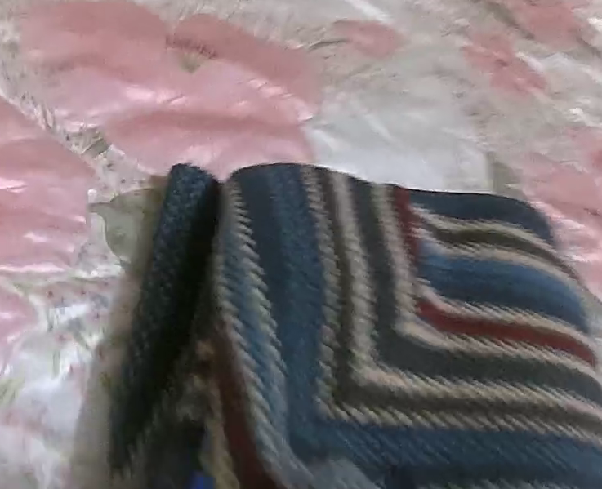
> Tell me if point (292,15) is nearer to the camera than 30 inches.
Yes.
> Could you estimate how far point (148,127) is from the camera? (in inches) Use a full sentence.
The distance between the lens and point (148,127) is 11 inches.
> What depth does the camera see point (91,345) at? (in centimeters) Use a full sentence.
From the viewpoint of this photo, point (91,345) is 20 centimeters away.
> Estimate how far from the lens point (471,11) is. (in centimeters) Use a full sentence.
Point (471,11) is at a depth of 64 centimeters.
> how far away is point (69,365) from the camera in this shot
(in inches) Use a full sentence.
The z-distance from the camera to point (69,365) is 7 inches.
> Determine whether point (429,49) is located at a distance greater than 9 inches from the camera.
Yes.
